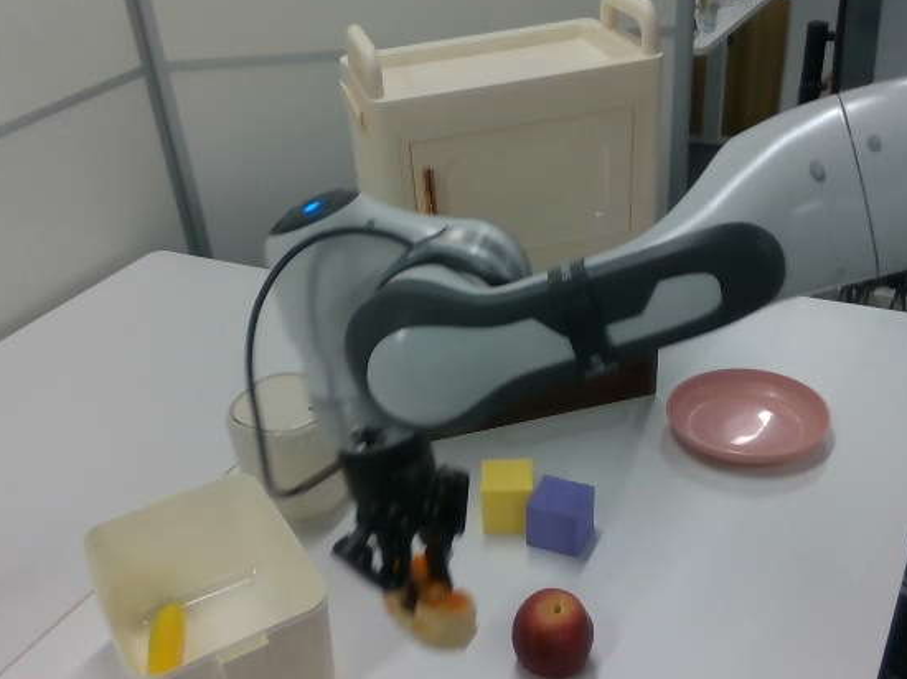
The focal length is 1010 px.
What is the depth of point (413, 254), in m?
0.656
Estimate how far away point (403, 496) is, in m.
0.767
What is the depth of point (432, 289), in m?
0.600
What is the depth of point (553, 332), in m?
0.577
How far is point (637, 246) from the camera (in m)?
0.569
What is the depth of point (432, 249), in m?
0.650
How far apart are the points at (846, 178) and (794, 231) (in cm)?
3.9
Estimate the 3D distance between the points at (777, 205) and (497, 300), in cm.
16.5
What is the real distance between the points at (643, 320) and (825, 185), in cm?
12.3
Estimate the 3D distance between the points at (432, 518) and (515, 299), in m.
0.294
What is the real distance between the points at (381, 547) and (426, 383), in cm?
27.0
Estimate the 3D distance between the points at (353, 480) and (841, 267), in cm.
38.1
